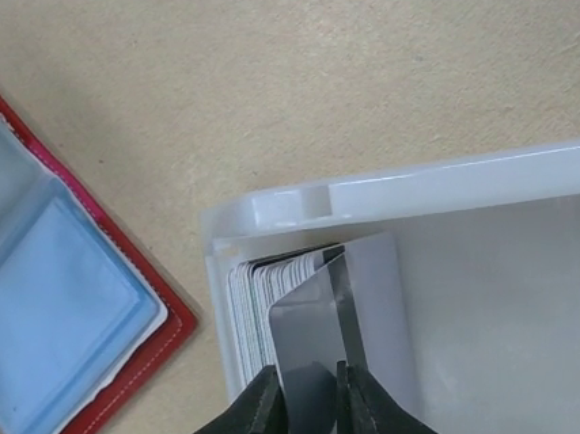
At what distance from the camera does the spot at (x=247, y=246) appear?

0.221 m

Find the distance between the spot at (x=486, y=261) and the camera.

0.192 m

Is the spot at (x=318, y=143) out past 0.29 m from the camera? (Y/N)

N

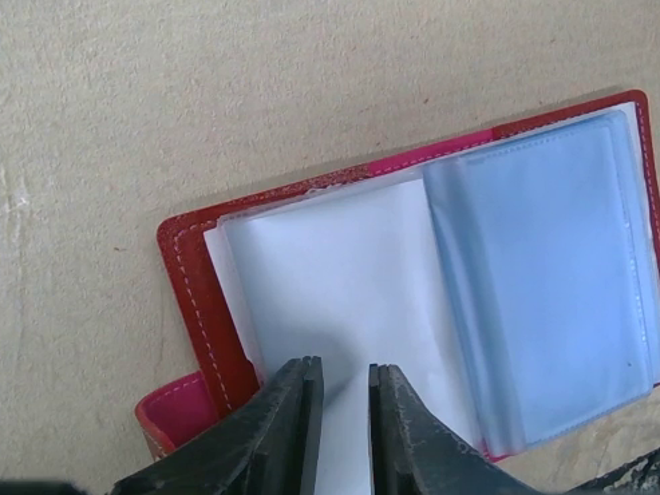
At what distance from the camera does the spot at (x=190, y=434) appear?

0.153 m

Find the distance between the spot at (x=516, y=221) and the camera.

0.168 m

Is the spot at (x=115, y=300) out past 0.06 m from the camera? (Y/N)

Y

